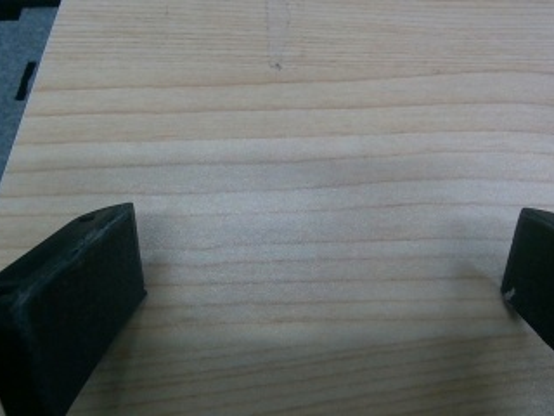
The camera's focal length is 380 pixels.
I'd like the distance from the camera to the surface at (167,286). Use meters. 0.10 meters from the camera.
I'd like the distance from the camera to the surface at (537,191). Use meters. 0.11 meters from the camera.
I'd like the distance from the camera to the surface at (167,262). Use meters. 0.10 meters from the camera.
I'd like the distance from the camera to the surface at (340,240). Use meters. 0.11 meters from the camera.
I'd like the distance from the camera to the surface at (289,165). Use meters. 0.12 meters from the camera.
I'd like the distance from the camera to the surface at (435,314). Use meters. 0.10 meters from the camera.
